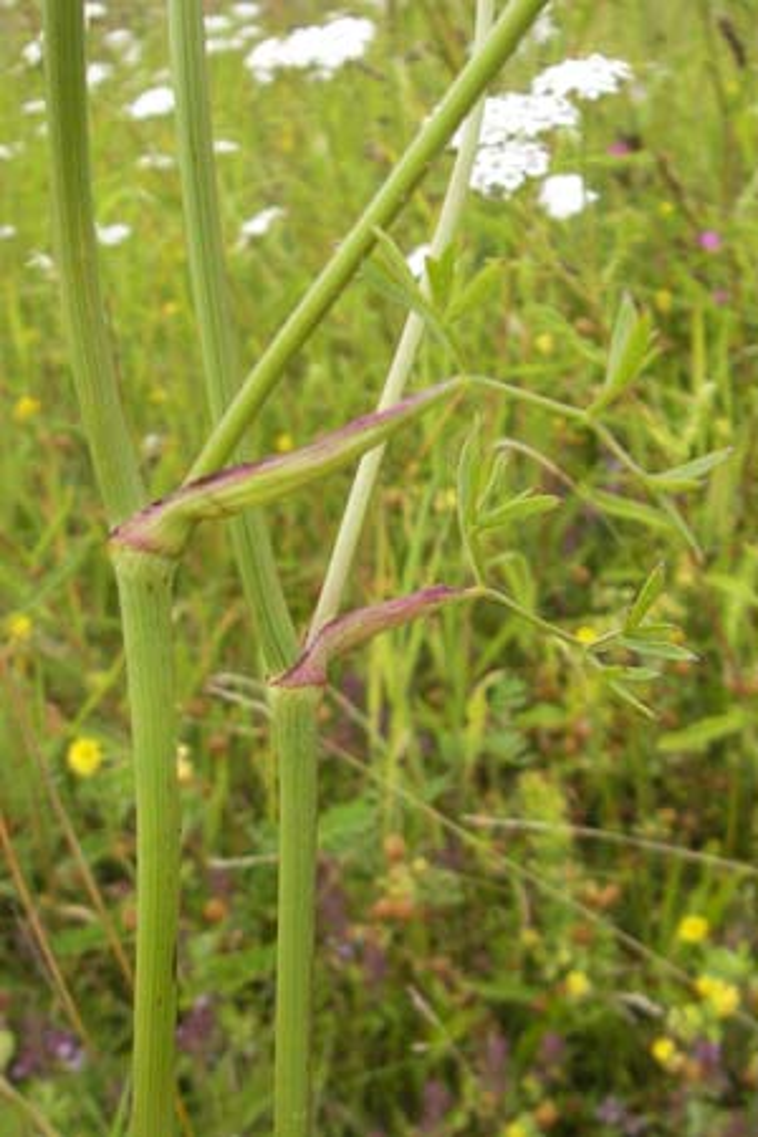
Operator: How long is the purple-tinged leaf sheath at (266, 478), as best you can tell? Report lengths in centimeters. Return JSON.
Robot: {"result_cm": 3.3}
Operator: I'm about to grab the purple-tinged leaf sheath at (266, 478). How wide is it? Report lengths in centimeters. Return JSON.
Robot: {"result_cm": 0.3}
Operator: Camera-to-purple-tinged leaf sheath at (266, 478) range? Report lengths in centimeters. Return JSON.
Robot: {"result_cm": 19.4}
